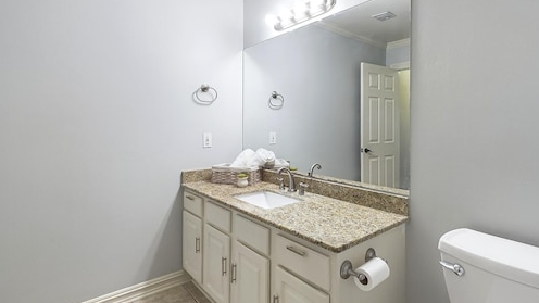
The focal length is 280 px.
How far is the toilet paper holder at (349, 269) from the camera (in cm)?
108.0
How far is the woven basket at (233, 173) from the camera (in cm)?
218.2
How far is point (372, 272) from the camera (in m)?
1.06
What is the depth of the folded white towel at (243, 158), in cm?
226.0
